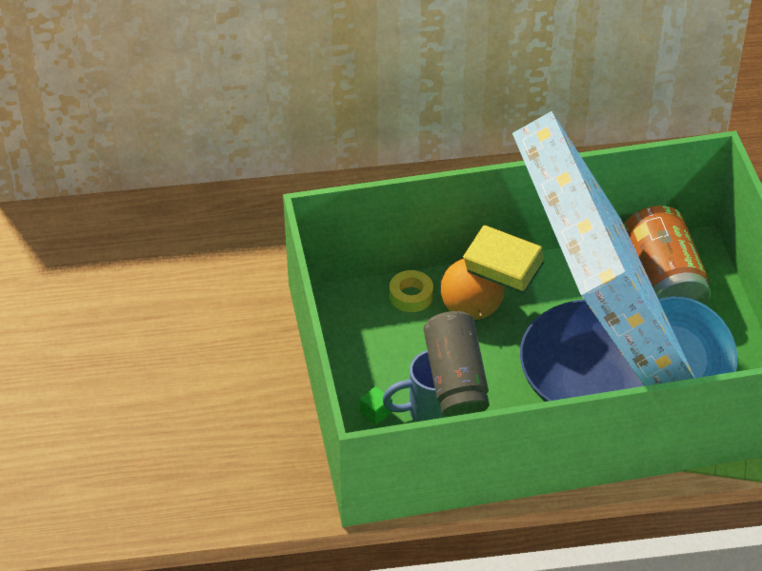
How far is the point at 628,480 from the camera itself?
2.302 meters

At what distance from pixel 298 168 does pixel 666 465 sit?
758 mm

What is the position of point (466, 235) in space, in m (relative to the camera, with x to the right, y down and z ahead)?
(0.113, -0.066, 2.506)

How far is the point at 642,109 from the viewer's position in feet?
9.033

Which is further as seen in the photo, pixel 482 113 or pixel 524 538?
pixel 524 538

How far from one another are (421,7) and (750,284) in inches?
22.65

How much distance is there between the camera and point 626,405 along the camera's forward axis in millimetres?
2189

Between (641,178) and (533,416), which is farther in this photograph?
(641,178)

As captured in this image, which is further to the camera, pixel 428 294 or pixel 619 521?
pixel 619 521

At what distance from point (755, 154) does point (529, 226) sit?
1.525 meters

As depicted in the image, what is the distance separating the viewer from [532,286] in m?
2.513

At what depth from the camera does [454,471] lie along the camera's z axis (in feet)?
7.278

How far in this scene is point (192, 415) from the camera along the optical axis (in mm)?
2372

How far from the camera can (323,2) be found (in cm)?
252.7

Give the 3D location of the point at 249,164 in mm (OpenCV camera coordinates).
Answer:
(-190, -175, 2728)

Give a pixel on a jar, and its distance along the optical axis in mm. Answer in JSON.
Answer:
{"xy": [456, 364], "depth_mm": 2243}

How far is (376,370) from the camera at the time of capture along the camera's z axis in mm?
2416

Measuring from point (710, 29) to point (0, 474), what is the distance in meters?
1.153
